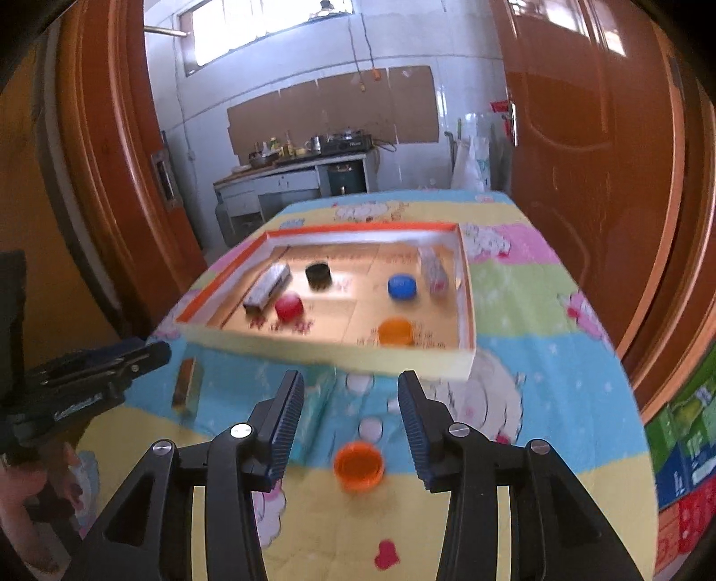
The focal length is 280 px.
[INFO] farther from viewpoint the orange cap at (359,466) vs the spot at (151,315): spot at (151,315)
[INFO] farther from viewpoint the spot at (244,117) vs the spot at (215,231): spot at (215,231)
[INFO] farther from viewpoint the spot at (301,459) vs the spot at (409,286): spot at (409,286)
